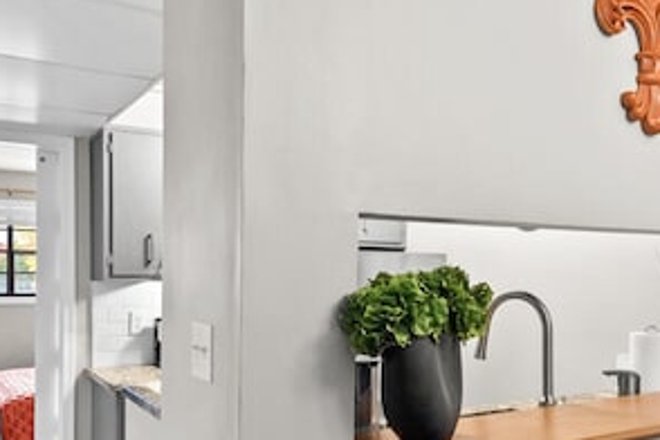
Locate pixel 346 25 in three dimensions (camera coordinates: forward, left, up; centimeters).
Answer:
(139, -3, 37)

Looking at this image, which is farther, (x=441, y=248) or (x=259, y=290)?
(x=441, y=248)

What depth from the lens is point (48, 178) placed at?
370 centimetres

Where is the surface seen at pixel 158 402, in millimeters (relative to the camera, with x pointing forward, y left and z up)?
(1779, 456, -488)

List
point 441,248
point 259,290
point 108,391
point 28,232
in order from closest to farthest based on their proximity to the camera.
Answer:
point 259,290 → point 441,248 → point 108,391 → point 28,232

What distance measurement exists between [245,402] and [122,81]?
6.06ft

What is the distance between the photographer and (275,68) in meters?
1.30

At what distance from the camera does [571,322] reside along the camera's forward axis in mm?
2512

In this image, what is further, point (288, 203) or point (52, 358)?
point (52, 358)

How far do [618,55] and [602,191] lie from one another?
351 millimetres

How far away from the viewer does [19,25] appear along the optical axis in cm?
216

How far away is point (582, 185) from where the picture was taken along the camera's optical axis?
1732 mm

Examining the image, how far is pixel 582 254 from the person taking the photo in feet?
8.21

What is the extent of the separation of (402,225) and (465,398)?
652 millimetres

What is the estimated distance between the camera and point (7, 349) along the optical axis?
6349mm

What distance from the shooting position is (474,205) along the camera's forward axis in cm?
153

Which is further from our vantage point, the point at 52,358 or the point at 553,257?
the point at 52,358

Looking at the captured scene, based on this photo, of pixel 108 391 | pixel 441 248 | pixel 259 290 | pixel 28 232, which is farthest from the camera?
pixel 28 232

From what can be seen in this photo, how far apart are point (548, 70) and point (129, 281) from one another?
2.67 meters

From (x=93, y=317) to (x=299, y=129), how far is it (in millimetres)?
2672

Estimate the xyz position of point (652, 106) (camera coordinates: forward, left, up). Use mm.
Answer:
(1865, -835, 286)

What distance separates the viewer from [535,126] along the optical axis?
1.65m

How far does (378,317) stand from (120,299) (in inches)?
107
